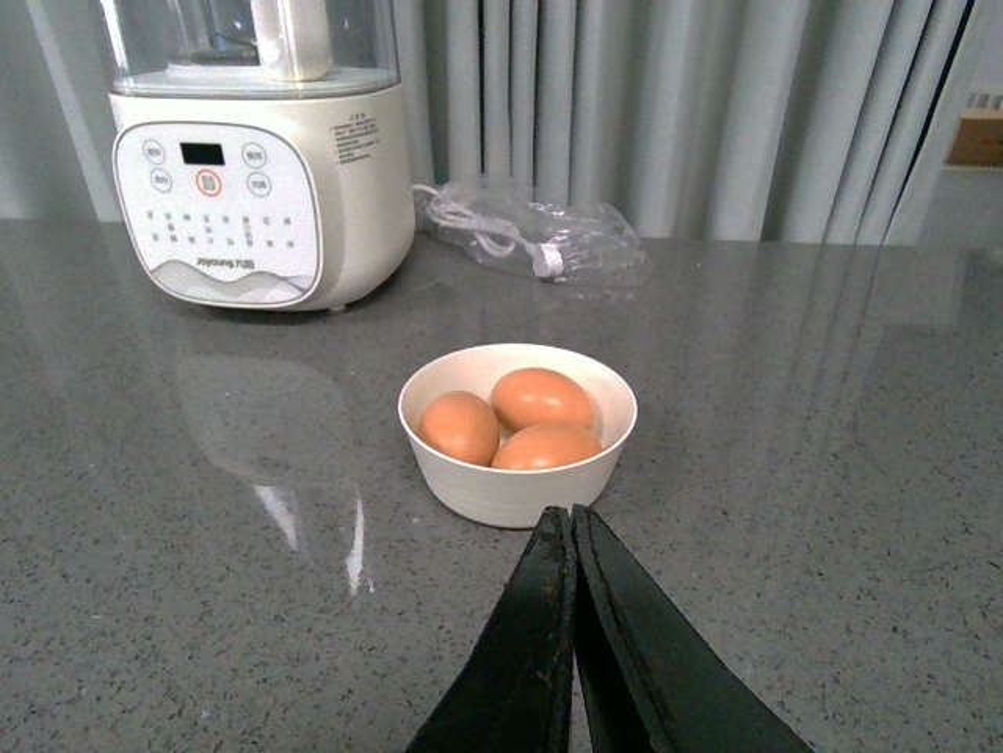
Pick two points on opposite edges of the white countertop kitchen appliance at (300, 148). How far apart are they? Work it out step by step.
Real span ≈ 21.3 cm
Edges: (113, 161), (405, 141)
Apparent span = √((405 - 113)² + (161 - 141)²) = 293 px
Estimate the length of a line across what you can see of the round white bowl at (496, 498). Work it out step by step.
Real span ≈ 11.6 cm
Edges: (420, 467), (629, 386)
Apparent span = √((629 - 420)² + (467 - 386)²) = 224 px
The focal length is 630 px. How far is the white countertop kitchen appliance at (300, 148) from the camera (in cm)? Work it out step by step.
Depth = focal length · real span / apparent span = 630 · 21.3 / 293 = 45.8 cm
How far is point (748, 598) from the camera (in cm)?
26.8
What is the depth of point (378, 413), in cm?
38.5
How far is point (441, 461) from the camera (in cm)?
27.6
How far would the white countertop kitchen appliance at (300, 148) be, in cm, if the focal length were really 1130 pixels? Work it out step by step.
Depth = focal length · real span / apparent span = 1130 · 21.3 / 293 = 82.1 cm
